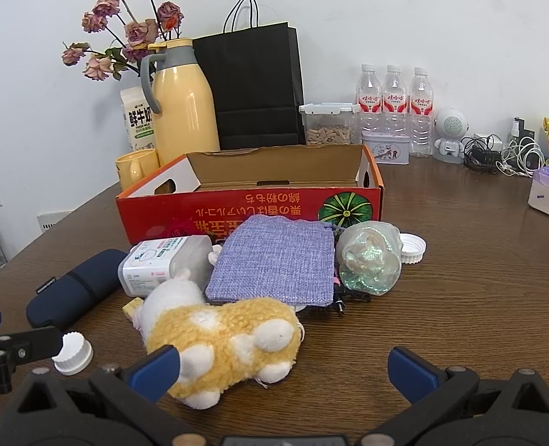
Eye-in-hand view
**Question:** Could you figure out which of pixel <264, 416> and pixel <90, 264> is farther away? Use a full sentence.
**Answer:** Between pixel <264, 416> and pixel <90, 264>, the one lying at greater depth is pixel <90, 264>.

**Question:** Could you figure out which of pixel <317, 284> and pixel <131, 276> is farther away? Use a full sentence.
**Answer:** Between pixel <317, 284> and pixel <131, 276>, the one lying at greater depth is pixel <131, 276>.

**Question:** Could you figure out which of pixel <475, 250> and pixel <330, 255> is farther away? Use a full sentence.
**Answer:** Between pixel <475, 250> and pixel <330, 255>, the one lying at greater depth is pixel <475, 250>.

